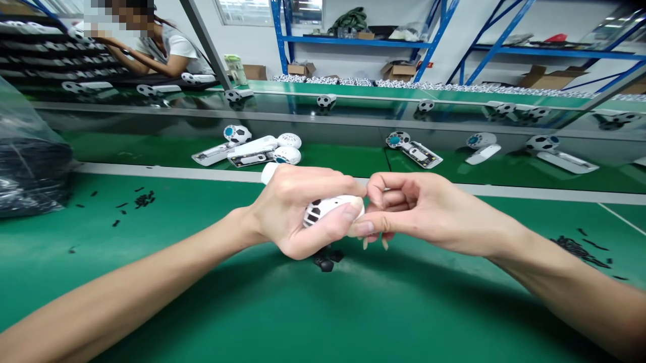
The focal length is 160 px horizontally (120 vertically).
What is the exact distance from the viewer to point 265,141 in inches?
15.58

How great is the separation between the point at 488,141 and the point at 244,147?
0.678 m

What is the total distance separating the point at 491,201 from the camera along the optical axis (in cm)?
32.1

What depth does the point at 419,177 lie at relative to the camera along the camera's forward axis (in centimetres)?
13.2

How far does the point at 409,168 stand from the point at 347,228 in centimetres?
43.7

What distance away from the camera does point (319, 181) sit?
11.0 cm

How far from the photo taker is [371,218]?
0.402ft

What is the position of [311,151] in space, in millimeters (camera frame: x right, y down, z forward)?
(-53, -115, 501)

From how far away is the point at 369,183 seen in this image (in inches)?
5.80

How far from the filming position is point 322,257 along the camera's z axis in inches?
8.98

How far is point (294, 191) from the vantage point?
103mm

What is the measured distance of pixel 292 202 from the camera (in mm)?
105

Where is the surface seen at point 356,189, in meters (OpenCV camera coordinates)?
(0.022, 0.011, 0.124)

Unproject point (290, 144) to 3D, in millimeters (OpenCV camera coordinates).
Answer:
(-97, -117, 408)

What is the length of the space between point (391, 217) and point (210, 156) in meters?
0.432
